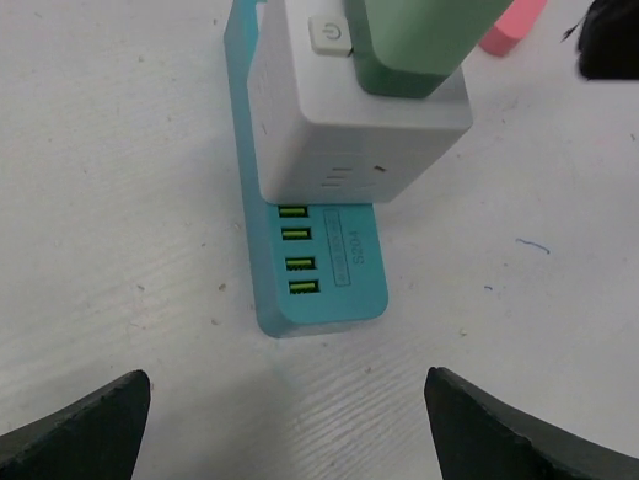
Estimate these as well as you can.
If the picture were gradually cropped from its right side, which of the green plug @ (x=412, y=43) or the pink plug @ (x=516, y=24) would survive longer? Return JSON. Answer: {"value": "the green plug"}
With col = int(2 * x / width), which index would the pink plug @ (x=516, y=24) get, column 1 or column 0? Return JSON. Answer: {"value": "column 1"}
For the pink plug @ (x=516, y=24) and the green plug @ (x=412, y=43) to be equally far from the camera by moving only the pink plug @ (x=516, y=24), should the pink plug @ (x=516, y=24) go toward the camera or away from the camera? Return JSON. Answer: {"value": "toward the camera"}
